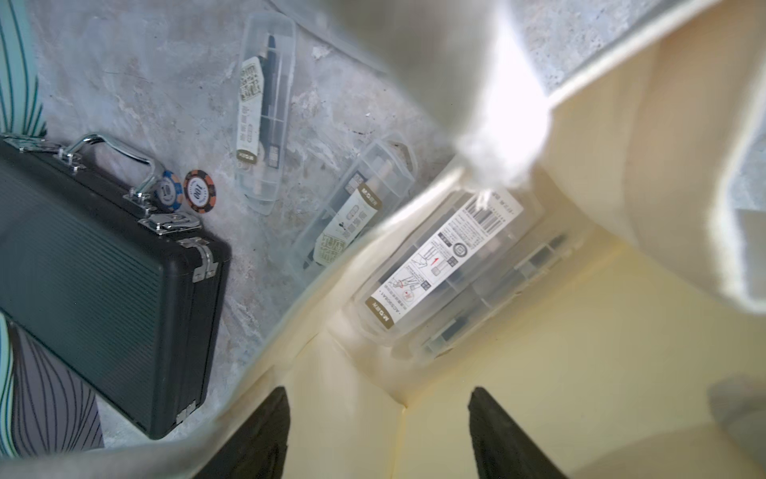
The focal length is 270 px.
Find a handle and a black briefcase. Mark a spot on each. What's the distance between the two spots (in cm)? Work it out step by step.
Handle: at (139, 193), depth ≈ 26.2 cm
Black briefcase: at (113, 270), depth ≈ 24.4 cm
Offset across the image ≈ 6.9 cm
Depth offset = 26.2 - 24.4 = 1.8 cm
Distance = √(offset across the image² + depth offset²) = √(6.9² + 1.8²) = 7.1 cm
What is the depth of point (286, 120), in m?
0.223
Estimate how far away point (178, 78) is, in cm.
25.8
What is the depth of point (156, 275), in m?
0.225
